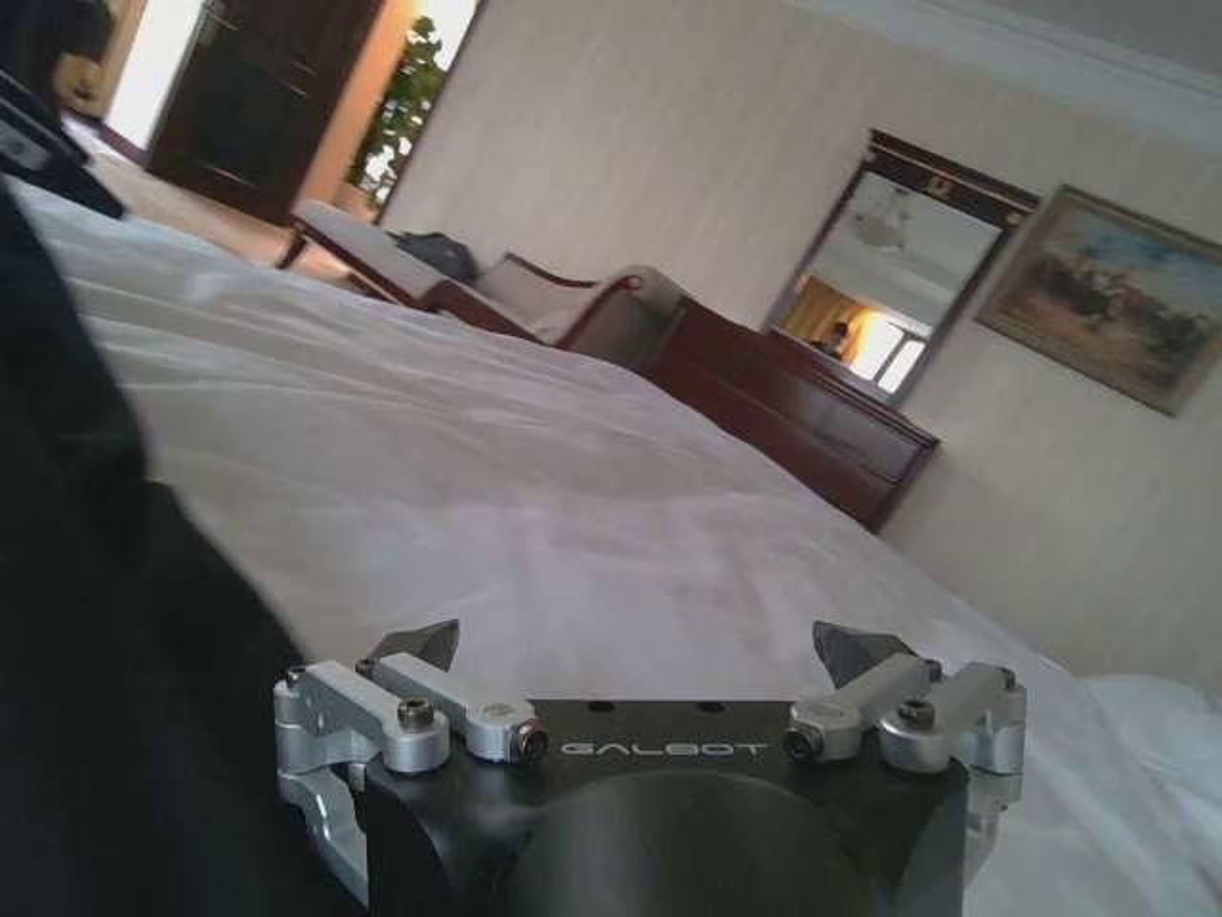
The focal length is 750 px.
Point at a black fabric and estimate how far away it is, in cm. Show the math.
Location: (434, 249)
Endpoints: (407, 233), (477, 272)
Apparent span = √((477 − 407)² + (272 − 233)²) = 80 px
Real span ≈ 41.5 cm
Distance from the camera = focal length × real span / apparent span = 750 × 41.5 / 80 = 389.1 cm
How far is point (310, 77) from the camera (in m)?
4.329
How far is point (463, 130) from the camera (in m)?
4.132
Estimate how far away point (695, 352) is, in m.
3.073
